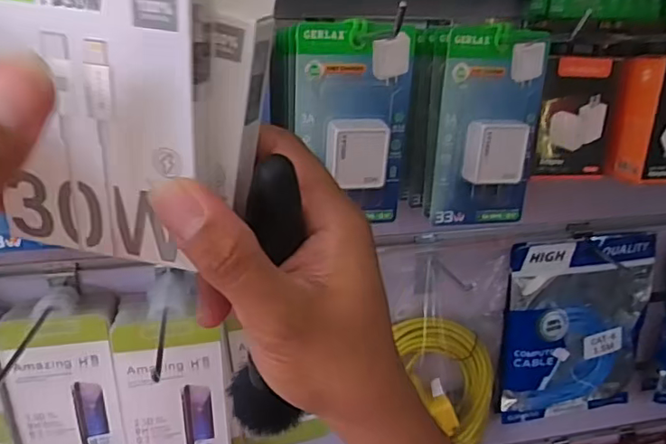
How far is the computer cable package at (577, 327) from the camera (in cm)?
65.2
